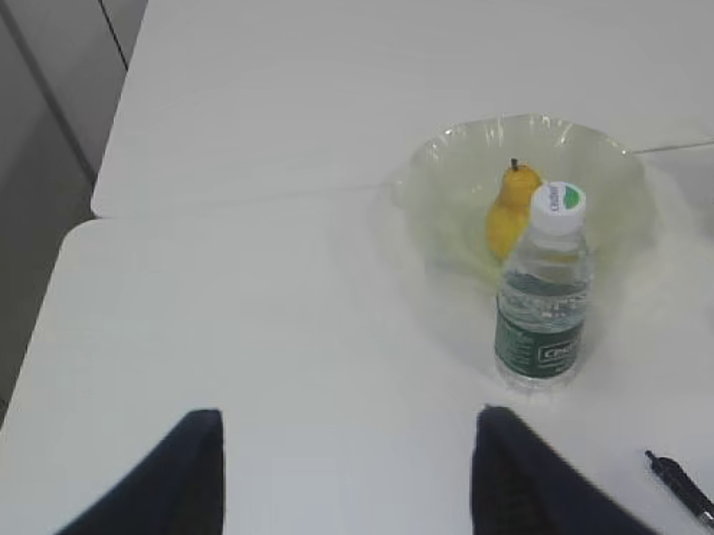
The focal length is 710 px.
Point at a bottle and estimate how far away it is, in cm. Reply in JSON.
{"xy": [544, 288], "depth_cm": 45.3}
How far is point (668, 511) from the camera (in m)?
0.464
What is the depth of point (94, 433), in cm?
56.2
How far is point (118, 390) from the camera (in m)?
0.589
